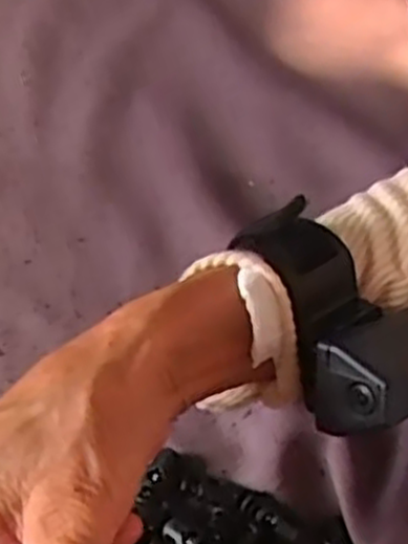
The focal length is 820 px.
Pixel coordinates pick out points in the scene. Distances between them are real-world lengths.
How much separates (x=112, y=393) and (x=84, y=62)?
1.050 ft

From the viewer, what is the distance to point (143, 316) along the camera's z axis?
26.6 cm

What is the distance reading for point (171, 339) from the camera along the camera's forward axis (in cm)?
26.7

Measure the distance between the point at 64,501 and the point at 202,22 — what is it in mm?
394

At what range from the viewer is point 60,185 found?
0.461 metres

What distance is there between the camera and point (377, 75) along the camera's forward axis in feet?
1.724

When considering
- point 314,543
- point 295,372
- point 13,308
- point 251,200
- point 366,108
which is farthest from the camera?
point 366,108

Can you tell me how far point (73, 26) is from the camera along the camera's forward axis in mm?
532

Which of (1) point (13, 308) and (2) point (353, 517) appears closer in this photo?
(2) point (353, 517)

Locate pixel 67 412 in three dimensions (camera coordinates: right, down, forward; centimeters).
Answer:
(-3.9, 4.1, 23.8)

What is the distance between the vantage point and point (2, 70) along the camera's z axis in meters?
0.507

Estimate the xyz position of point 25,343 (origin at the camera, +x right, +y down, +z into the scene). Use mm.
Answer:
(-88, 35, 406)

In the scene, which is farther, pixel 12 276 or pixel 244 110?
pixel 244 110

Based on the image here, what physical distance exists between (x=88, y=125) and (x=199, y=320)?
0.241m

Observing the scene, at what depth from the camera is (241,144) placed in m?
0.482

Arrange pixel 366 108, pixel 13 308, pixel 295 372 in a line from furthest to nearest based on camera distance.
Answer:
1. pixel 366 108
2. pixel 13 308
3. pixel 295 372

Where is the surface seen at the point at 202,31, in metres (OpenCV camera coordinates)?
(-0.001, -0.156, 0.539)

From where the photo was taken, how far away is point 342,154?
1.578 feet

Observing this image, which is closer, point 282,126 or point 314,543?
point 314,543

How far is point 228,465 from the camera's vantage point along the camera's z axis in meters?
0.374

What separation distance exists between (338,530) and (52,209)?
22.6cm

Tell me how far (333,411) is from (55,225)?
0.729 ft

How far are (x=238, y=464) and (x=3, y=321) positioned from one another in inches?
5.41
